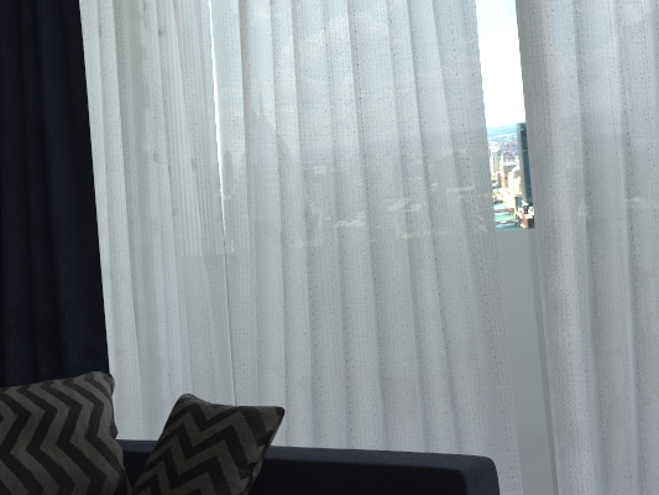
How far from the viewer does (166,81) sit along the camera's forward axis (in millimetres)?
4102

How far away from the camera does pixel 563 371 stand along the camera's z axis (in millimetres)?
3199

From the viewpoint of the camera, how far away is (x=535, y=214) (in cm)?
337

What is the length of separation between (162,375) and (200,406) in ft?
3.55

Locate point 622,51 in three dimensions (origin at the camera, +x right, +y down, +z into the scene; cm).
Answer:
(83, -55, 303)

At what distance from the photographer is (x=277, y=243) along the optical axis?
3.91m

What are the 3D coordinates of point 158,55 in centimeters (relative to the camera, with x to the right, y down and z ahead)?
(-66, -74, 420)

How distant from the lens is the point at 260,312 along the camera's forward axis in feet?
12.7

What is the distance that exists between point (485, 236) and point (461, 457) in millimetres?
793

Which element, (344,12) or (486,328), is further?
(344,12)

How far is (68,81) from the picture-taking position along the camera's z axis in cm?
441

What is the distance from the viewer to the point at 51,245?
4.52 metres

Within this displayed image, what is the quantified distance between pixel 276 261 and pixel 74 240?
37.8 inches

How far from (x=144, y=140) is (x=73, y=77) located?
41 centimetres

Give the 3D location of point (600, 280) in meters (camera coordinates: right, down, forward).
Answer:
(0.77, 0.09, 3.08)

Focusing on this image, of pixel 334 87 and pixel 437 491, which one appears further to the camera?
pixel 334 87

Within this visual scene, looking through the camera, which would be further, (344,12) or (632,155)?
(344,12)

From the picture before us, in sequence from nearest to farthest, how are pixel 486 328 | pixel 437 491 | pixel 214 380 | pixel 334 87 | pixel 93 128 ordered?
pixel 437 491, pixel 486 328, pixel 334 87, pixel 214 380, pixel 93 128

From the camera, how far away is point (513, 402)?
347cm

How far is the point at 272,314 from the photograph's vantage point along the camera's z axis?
3.90 m

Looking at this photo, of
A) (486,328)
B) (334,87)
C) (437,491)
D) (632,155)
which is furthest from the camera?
(334,87)

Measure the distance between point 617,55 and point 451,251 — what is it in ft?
2.68

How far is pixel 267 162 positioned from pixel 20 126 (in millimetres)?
1271
